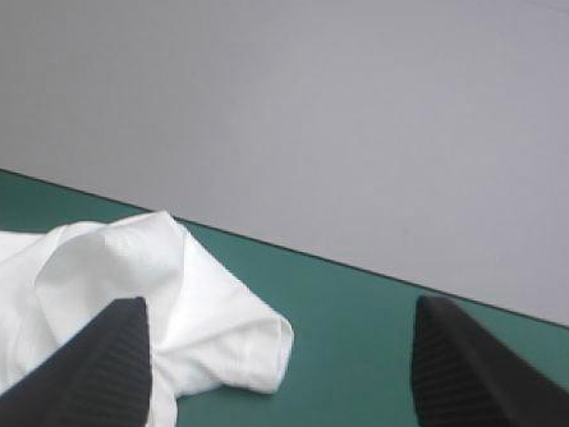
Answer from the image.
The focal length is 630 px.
the surface at [132, 214] depth from viewpoint: 40.1cm.
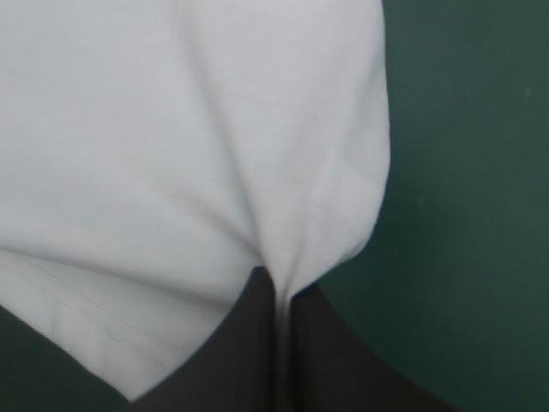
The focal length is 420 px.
the surface at [280, 303] depth from viewpoint: 10.2cm.
